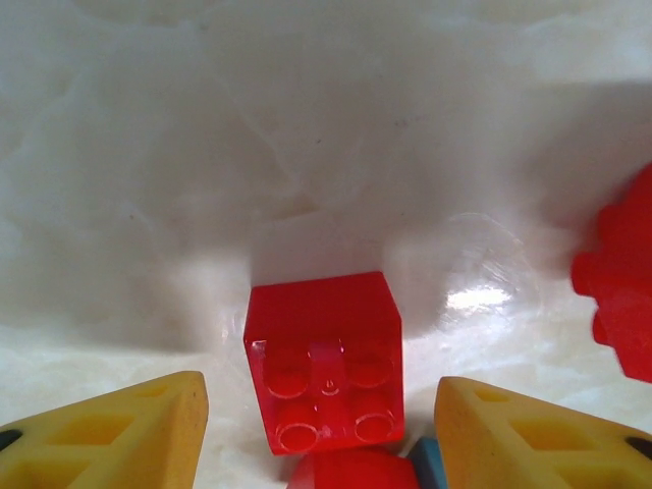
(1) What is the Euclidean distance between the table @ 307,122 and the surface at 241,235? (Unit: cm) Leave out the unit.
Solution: 2.8
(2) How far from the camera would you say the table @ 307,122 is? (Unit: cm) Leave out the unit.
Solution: 8.0
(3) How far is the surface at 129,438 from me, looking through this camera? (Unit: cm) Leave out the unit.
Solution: 6.2
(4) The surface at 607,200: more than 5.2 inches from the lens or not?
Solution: no
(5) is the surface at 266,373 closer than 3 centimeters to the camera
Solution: no
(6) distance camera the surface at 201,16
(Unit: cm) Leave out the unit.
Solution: 7.1
